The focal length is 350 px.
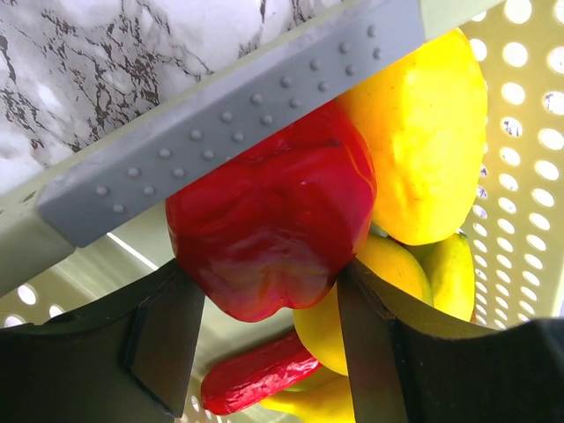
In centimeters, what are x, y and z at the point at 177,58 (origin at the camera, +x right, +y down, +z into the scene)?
(-4.0, -5.9, 12.9)

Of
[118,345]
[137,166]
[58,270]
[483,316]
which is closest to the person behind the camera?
[118,345]

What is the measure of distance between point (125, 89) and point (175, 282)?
0.247 ft

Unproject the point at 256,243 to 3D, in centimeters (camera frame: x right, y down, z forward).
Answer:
(-0.9, 0.9, 11.5)

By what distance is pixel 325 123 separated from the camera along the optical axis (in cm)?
11.5

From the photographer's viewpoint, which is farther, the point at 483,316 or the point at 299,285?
the point at 483,316

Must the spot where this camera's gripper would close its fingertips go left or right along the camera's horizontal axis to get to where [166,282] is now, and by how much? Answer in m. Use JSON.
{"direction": "left", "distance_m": 0.028}

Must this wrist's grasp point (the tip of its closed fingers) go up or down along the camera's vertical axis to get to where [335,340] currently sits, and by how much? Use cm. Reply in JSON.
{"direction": "down", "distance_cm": 4.2}

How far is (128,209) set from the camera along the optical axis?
0.335 ft

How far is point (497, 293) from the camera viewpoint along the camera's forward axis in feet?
0.731

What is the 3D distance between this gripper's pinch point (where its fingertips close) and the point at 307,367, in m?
0.098

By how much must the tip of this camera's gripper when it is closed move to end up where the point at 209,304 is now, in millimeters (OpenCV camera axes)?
(-36, 31, 44)

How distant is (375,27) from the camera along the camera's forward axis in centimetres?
9.7

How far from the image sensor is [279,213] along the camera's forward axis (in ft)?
0.371

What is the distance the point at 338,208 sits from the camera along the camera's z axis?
0.117m

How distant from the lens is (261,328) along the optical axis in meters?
0.217

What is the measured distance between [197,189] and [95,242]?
0.076 m

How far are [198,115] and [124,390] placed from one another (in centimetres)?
7.1

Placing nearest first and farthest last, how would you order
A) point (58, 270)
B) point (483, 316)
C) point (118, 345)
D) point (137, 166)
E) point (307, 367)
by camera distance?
point (118, 345)
point (137, 166)
point (58, 270)
point (307, 367)
point (483, 316)

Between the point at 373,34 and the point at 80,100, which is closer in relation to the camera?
the point at 373,34

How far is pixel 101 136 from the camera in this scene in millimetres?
132

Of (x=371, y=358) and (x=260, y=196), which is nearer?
(x=371, y=358)

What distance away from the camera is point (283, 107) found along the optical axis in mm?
104

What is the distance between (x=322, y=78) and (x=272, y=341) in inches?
6.83

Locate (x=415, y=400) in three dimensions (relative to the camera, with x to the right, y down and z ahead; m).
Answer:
(0.024, 0.034, 0.063)

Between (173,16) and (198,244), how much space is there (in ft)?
0.269

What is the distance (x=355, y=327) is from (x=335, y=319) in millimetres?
61
